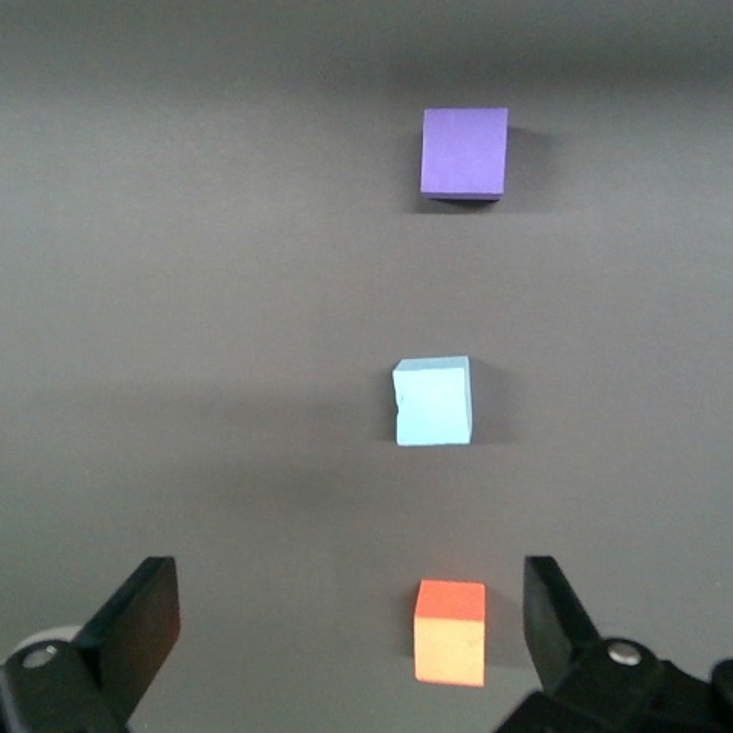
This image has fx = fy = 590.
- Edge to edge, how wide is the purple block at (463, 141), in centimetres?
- about 6.0 cm
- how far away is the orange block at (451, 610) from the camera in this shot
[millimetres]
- about 528 mm
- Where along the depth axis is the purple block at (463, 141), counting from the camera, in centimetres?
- about 43.9 cm
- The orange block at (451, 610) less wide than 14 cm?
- yep
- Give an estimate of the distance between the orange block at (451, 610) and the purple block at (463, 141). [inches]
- about 15.6 in
